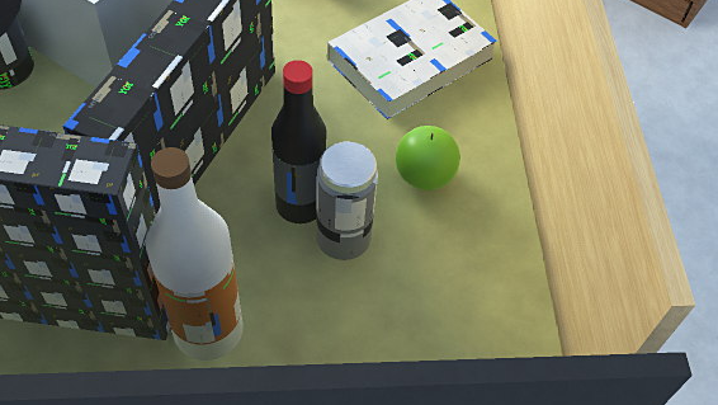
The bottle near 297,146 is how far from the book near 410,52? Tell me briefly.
Just about 313 mm.
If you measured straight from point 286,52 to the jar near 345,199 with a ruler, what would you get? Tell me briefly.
370 mm
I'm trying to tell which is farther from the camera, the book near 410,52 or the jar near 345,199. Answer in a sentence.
The book is more distant.
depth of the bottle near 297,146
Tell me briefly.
Maybe 889 mm.
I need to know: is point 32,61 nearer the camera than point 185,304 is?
no
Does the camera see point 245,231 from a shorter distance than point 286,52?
yes
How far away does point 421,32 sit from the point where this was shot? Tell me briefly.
1155 mm from the camera.
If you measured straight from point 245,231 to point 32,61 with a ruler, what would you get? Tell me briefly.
Roughly 387 mm.
